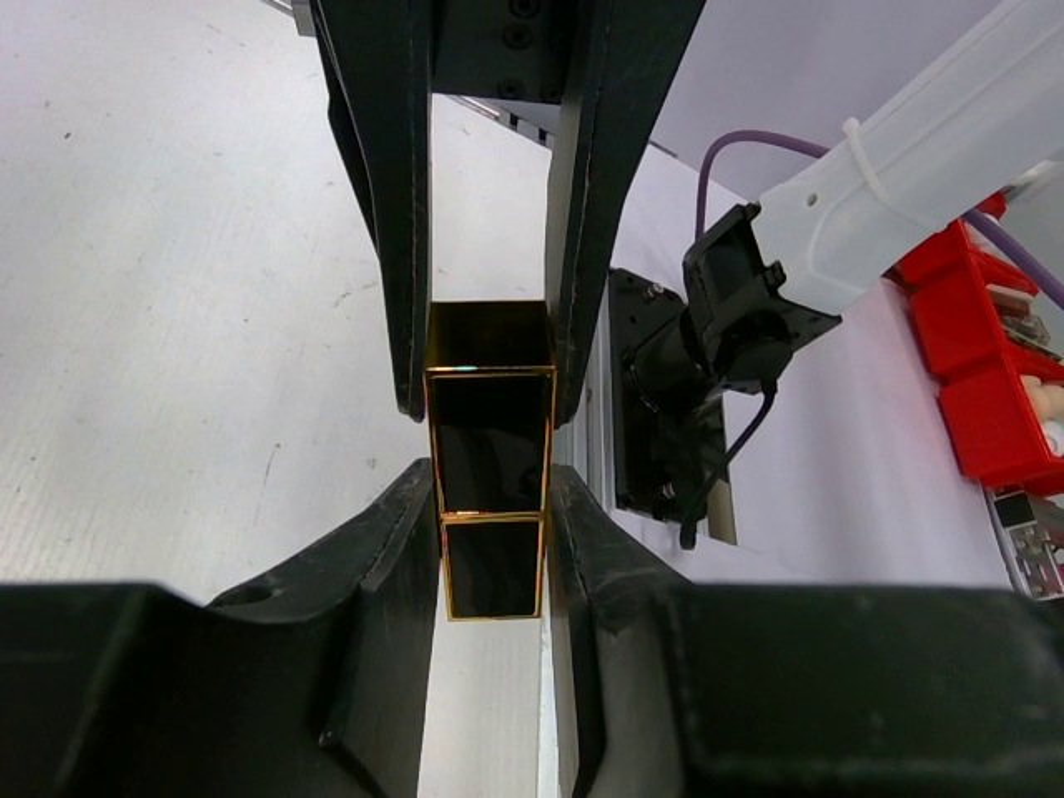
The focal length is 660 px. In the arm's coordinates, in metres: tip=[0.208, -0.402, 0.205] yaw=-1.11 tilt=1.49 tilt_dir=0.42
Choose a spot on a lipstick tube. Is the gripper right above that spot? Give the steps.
Lipstick tube: pixel (492, 458)
Where the gripper would land: (303, 650)
Error right in the picture ≈ -0.010 m, after correcting for the viewing angle (in raw pixels, the point is right of the landing spot)
Error up in the picture ≈ -0.007 m, after correcting for the viewing angle (in raw pixels, the point is above the landing spot)
Picture right, in the arm's axes = (cos(yaw), sin(yaw)) = (cos(-1.11), sin(-1.11)) = (0.445, -0.896)
Picture up, in the arm's axes = (-sin(yaw), cos(yaw)) = (0.896, 0.445)
Move = error right × picture right + error up × picture up = -0.010 × (0.445, -0.896) + (-0.007) × (0.896, 0.445) = (-0.011, 0.006) m
Target = tip + move = (0.208, -0.402) + (-0.011, 0.006) = (0.197, -0.396) m
Distance to move = √((-0.011)² + 0.006²) = 0.013 m
Lined up (within 0.02 m)? 0.013 < 0.02, so yes
